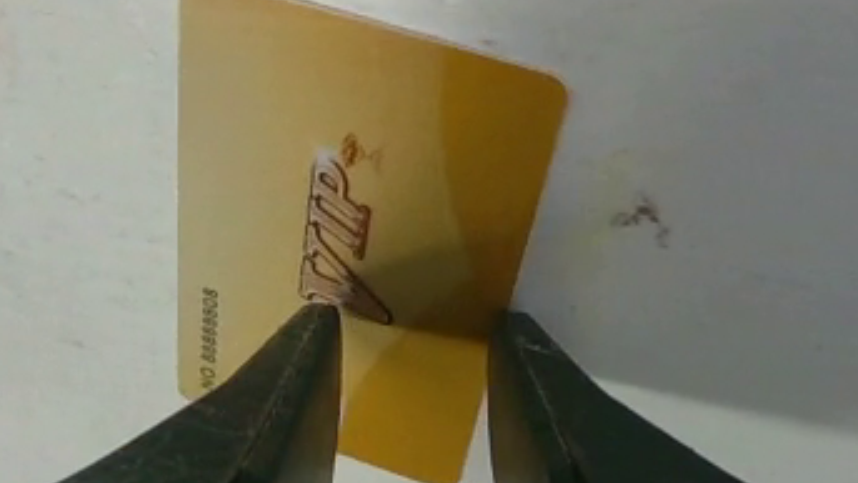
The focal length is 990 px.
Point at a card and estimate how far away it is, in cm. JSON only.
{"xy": [363, 161], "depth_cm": 13.9}
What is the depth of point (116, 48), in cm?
14.0
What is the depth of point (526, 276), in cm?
14.2
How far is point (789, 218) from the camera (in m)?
0.124
